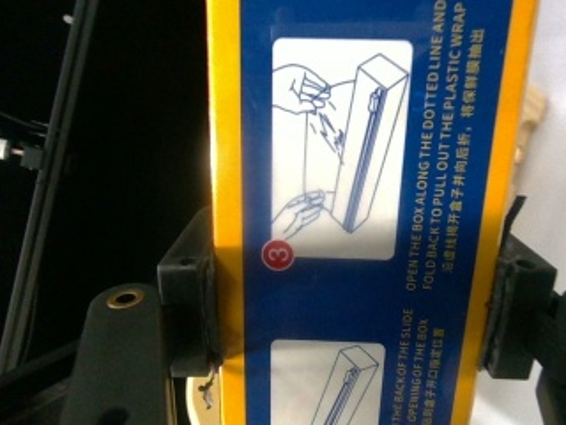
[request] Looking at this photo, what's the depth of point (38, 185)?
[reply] 83.1 centimetres
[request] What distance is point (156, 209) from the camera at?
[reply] 94.6 centimetres
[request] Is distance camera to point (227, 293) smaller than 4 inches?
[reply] Yes
